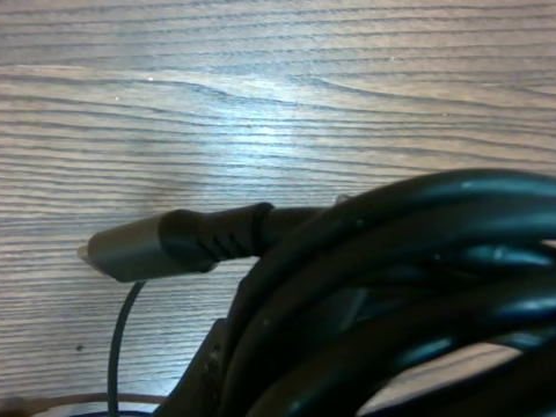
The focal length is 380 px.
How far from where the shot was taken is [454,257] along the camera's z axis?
64 millimetres

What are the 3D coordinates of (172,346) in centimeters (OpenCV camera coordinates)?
(-5.7, 7.4, 19.8)

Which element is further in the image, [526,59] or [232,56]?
[526,59]

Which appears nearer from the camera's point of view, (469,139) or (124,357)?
(124,357)

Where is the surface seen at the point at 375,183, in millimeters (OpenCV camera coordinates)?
(56, -14, 220)

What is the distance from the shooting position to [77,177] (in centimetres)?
18.3

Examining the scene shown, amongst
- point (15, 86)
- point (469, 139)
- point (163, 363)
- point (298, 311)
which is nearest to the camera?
point (298, 311)

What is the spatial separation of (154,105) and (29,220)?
0.08 meters

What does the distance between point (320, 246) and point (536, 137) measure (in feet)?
0.80

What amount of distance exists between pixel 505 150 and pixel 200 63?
19.2cm

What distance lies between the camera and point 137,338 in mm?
194

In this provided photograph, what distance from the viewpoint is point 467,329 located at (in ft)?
0.19

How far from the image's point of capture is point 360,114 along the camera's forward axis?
21.5 cm

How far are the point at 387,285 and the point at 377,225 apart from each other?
11 millimetres

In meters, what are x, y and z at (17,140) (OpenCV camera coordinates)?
(-0.125, -0.033, 0.175)

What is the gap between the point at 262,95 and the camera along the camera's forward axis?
0.20 meters

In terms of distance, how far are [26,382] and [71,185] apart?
0.10 meters

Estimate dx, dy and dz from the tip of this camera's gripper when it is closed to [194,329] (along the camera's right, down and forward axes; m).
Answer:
(-0.041, 0.031, 0.105)

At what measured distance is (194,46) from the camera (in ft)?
0.63

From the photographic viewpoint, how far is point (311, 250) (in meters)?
0.07

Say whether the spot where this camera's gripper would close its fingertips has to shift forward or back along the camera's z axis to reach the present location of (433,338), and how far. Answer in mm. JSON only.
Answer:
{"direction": "back", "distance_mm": 35}

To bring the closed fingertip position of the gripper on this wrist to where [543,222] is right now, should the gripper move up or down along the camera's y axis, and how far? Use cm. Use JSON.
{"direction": "up", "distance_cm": 3.2}

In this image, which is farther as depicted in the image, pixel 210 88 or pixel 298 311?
pixel 210 88

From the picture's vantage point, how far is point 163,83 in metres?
0.19

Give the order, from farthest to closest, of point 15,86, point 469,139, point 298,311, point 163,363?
point 469,139 → point 163,363 → point 15,86 → point 298,311

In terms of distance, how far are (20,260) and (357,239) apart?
0.18 meters

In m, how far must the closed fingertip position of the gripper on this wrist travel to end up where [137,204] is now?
0.12
